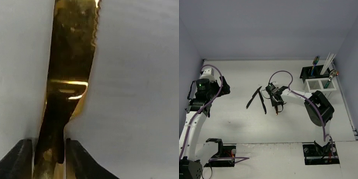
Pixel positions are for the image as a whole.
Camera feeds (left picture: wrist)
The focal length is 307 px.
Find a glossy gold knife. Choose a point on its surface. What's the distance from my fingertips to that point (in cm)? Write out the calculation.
Where the fingertips would meet: at (47, 146), depth ≈ 14.9 cm
Glossy gold knife: at (75, 35), depth ≈ 12.7 cm
Forward = object depth − fingertip depth = 12.7 − 14.9 = -2.2 cm
Right of the fingertips ≈ 1.2 cm
Down from the fingertips ≈ -4.9 cm
Distance = √(forward² + right² + down²) = √((-2.2)² + 1.2² + (-4.9)²) = 5.5 cm
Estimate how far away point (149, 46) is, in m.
0.132
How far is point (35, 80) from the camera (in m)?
0.136
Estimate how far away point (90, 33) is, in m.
0.128
